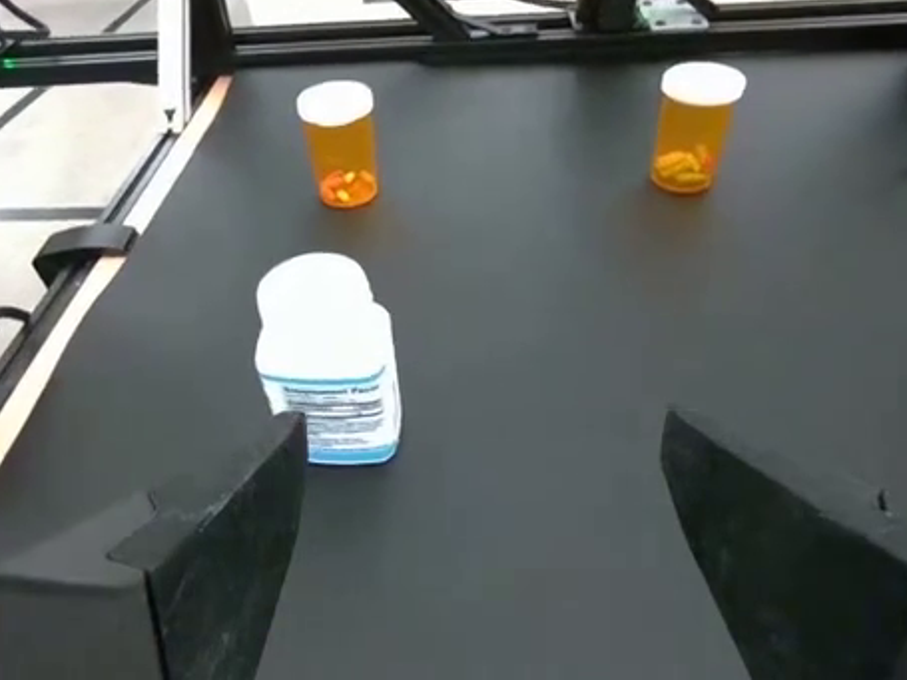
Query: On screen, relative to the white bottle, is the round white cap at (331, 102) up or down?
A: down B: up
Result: B: up
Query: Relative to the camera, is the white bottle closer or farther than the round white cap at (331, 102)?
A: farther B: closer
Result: B: closer
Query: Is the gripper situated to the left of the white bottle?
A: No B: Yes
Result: A: No
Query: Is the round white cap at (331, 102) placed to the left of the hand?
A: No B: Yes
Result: B: Yes
